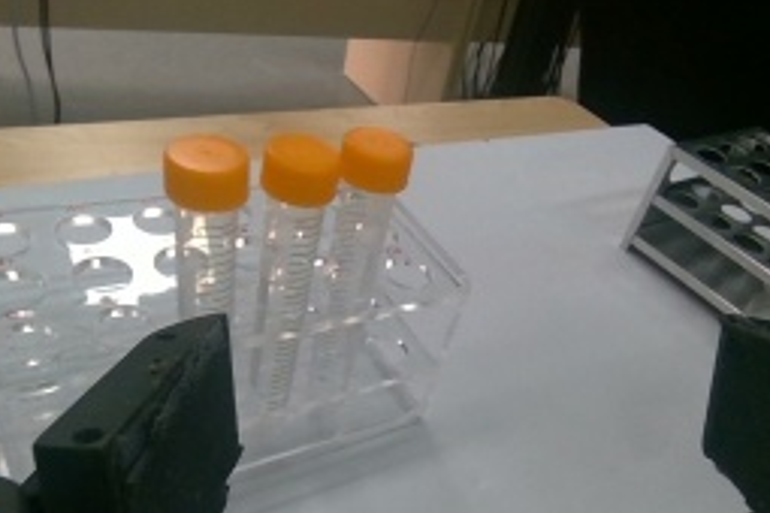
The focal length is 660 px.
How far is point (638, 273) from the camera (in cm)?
40.4
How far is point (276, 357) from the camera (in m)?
0.212
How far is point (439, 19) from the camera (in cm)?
165.9
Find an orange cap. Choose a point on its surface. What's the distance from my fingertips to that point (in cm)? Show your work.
Where the fingertips would meet: at (463, 381), depth ≈ 11.2 cm
Orange cap: at (206, 158), depth ≈ 15.9 cm
Ahead = object depth - fingertip depth = 15.9 - 11.2 = 4.7 cm
Right of the fingertips ≈ -5.8 cm
Down from the fingertips ≈ -5.2 cm
Distance = √(ahead² + right² + down²) = √(4.7² + (-5.8)² + (-5.2)²) = 9.1 cm
